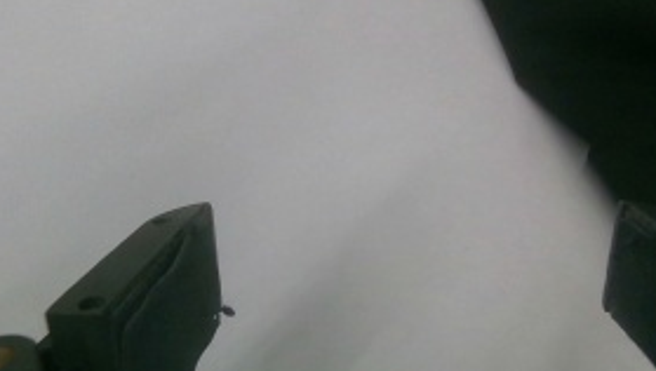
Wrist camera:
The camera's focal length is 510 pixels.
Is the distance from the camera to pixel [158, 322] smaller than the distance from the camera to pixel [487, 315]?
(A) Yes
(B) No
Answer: A
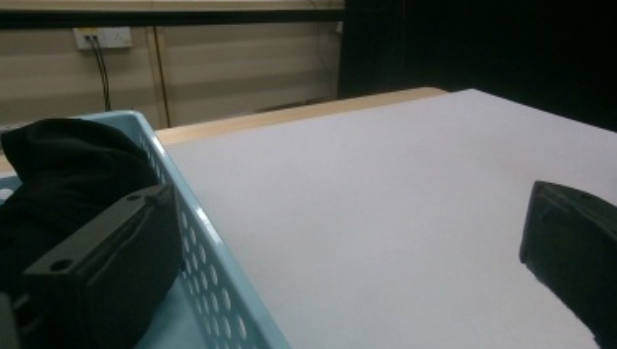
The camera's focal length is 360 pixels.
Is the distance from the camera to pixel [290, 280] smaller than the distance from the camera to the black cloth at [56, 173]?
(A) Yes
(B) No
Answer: B
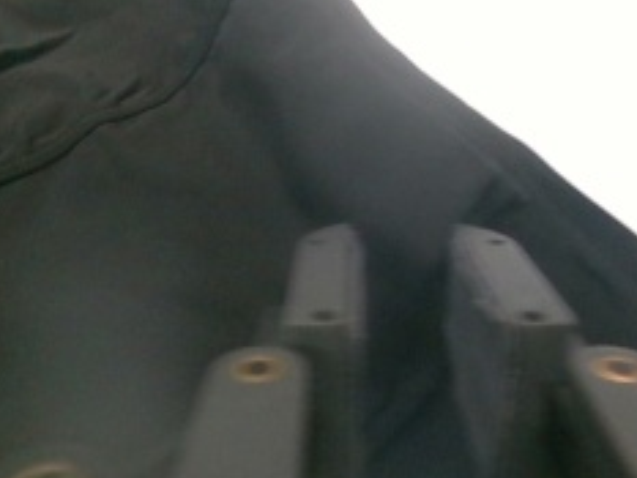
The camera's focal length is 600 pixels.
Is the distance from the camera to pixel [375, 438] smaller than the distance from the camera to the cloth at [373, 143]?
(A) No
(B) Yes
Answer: B
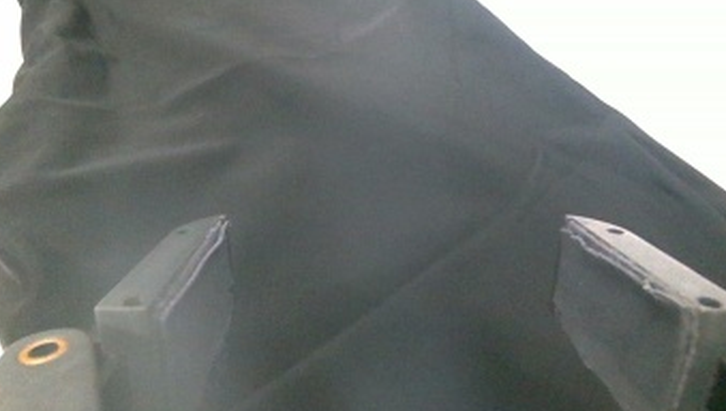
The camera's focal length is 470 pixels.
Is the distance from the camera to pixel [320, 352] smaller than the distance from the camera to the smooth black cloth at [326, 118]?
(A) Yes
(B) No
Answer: A
